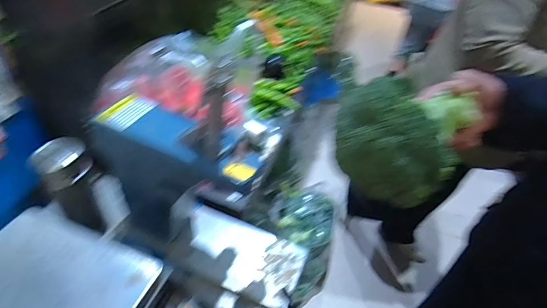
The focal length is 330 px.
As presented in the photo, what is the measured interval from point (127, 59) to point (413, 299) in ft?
5.286

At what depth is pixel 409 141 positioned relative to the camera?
32.1cm

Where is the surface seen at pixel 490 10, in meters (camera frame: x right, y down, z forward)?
(0.511, -0.337, 0.779)

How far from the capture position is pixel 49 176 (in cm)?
60.6

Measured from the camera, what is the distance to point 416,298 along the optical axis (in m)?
1.610

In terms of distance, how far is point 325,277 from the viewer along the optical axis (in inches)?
64.04

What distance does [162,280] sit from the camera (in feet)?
1.635

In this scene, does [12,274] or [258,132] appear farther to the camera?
[258,132]

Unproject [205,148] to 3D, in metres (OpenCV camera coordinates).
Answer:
(-0.104, -0.009, 0.501)

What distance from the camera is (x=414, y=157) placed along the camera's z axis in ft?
1.070

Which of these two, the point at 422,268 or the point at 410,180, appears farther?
the point at 422,268

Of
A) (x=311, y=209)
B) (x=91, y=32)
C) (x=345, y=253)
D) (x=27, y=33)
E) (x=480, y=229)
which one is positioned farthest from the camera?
(x=345, y=253)

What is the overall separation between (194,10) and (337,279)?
1.471m

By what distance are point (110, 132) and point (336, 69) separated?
7.871 feet

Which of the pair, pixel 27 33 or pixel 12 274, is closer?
pixel 12 274

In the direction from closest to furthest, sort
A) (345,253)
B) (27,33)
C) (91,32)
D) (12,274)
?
(12,274), (27,33), (91,32), (345,253)

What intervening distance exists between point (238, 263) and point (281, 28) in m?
1.032

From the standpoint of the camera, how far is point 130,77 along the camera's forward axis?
865 millimetres

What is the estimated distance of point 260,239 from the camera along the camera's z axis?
734 millimetres

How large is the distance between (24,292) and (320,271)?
1.344 metres

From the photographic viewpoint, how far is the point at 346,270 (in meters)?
1.663

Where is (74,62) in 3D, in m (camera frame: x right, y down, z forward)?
(-0.623, -0.287, 1.039)

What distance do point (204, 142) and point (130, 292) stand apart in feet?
0.767
